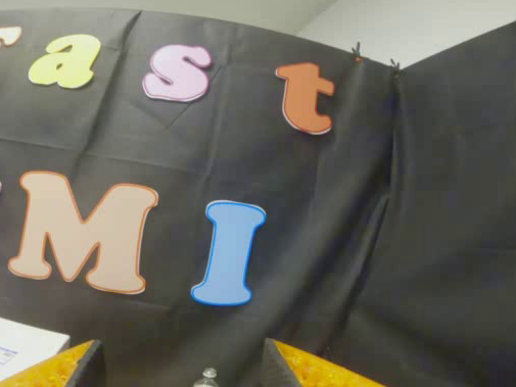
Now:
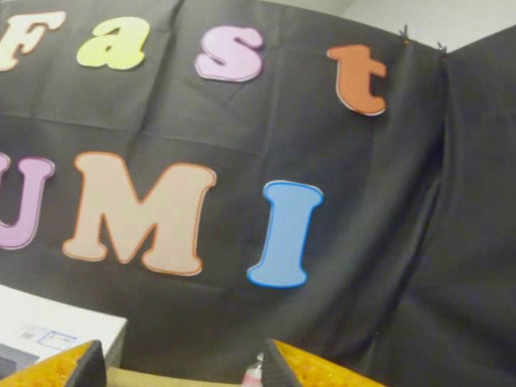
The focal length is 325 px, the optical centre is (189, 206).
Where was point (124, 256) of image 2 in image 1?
[68, 275]
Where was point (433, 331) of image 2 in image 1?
[384, 345]
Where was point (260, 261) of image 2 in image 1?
[203, 280]
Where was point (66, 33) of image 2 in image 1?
[21, 49]
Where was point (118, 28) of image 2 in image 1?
[70, 45]
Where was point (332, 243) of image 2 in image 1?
[276, 261]
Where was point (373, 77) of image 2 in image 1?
[321, 95]
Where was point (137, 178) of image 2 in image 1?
[80, 197]
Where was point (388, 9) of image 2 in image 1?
[341, 28]
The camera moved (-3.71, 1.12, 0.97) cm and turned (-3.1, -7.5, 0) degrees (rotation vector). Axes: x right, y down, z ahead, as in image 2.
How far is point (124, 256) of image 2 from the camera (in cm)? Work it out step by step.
Same point in image 1: (68, 275)
Lens distortion: too large to triangulate
Depth: about 80.3 cm
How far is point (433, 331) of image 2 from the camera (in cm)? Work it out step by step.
Same point in image 1: (384, 345)
Lens distortion: too large to triangulate
Depth: about 59.2 cm
